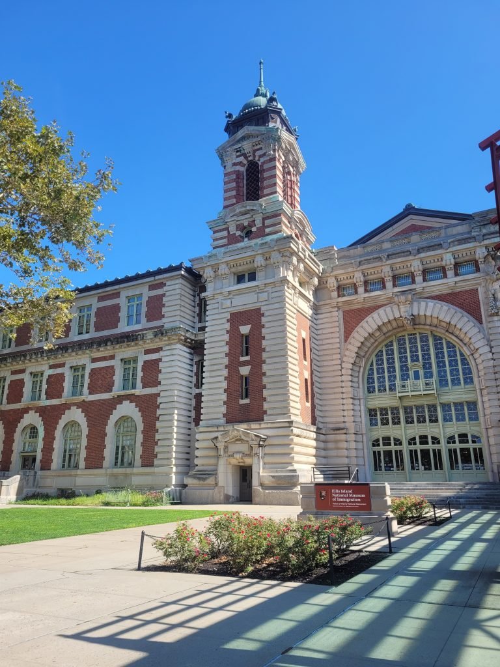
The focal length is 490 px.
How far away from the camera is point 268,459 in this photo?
2725cm

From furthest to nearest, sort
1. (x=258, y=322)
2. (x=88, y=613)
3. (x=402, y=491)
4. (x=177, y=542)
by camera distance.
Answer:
(x=258, y=322) → (x=402, y=491) → (x=177, y=542) → (x=88, y=613)

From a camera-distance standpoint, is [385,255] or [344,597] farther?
[385,255]

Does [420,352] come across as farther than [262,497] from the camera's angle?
Yes

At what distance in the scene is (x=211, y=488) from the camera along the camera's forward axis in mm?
28328

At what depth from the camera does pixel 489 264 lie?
30219 mm

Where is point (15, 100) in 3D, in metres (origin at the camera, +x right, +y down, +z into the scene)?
(-8.86, -8.79, 18.56)

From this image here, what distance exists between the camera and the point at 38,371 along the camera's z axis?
39125 millimetres

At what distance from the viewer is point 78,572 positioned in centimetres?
973

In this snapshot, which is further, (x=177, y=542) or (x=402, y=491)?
(x=402, y=491)

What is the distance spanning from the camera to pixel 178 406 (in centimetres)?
3253

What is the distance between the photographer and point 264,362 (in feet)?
97.3

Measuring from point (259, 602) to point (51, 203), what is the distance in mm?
17266

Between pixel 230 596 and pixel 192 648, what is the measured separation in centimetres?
239

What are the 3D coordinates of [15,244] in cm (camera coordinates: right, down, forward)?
(-935, -354, 1959)

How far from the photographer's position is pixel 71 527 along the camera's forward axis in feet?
55.6

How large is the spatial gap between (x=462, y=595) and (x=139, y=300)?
32.4m

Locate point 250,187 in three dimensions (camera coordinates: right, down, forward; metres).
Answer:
(0.07, -10.85, 36.66)

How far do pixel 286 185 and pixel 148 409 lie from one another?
1912 cm

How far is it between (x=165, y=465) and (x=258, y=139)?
24101mm

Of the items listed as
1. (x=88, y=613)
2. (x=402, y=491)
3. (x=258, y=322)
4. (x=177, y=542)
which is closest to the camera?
(x=88, y=613)

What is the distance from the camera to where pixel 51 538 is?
14.6 m

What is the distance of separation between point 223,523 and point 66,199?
14.7 metres
